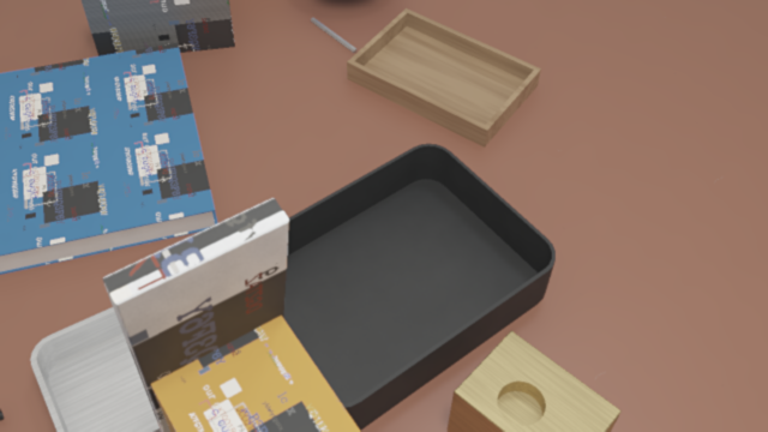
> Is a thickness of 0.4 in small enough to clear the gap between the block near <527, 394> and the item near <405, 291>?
Yes
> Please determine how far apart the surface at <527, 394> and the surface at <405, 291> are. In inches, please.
~4.2 in
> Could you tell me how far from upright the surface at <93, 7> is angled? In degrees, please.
~0°
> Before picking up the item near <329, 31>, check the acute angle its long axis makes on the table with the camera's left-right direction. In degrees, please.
~47°
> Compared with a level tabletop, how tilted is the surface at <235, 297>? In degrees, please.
~79°
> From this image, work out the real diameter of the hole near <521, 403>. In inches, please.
~0.9 in
